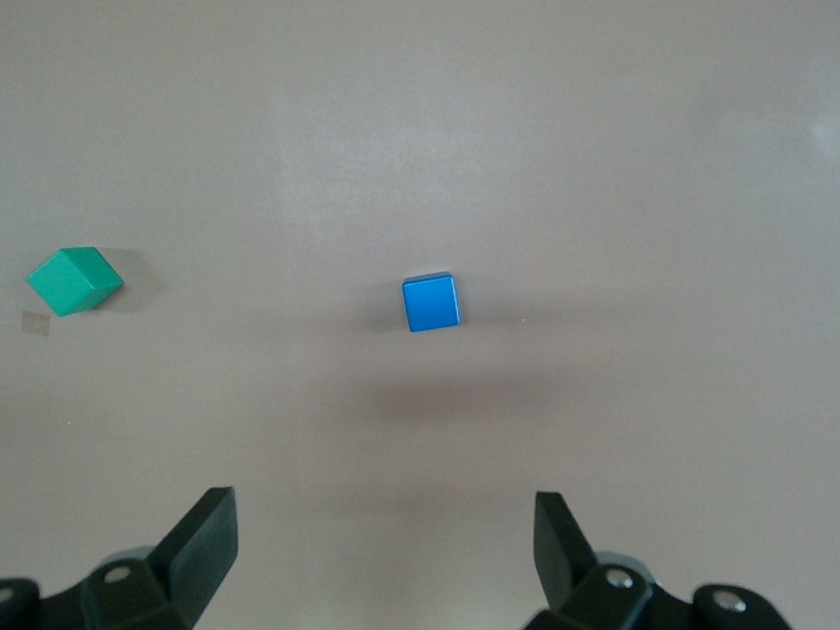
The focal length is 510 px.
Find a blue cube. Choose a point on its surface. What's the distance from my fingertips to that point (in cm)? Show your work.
Where the fingertips would meet: pixel (390, 502), depth ≈ 16.4 cm
Blue cube: pixel (429, 295), depth ≈ 49.1 cm
Ahead = object depth − fingertip depth = 49.1 − 16.4 = 32.7 cm
Right of the fingertips ≈ 1.7 cm
Down from the fingertips ≈ -8.0 cm
Distance = √(ahead² + right² + down²) = √(32.7² + 1.7² + (-8.0)²) = 33.7 cm
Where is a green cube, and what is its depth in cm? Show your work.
Location: (76, 278)
Opposite edges: (47, 303), (102, 257)
Apparent span = √((102 − 47)² + (303 − 257)²) = 72 px
Real span ≈ 6.8 cm
Depth = focal length × real span ÷ apparent span = 510 × 6.8 ÷ 72 = 48.2 cm
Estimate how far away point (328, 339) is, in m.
0.548
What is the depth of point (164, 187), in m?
0.520
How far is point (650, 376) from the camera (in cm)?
55.4
